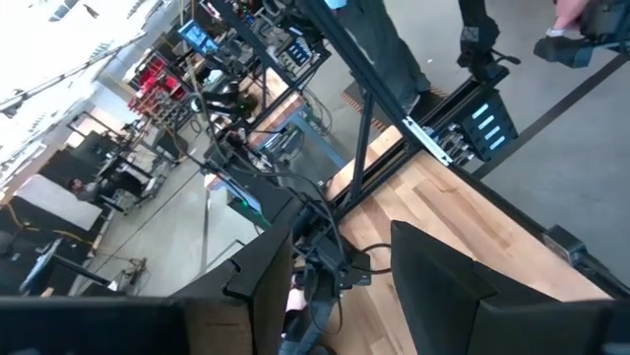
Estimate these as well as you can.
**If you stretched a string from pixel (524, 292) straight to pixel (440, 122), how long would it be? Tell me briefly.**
Taking depth into account, pixel (524, 292) and pixel (440, 122) are 0.86 m apart.

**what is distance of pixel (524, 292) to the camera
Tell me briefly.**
The range from the camera to pixel (524, 292) is 0.06 m.

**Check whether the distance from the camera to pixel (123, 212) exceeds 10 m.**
no

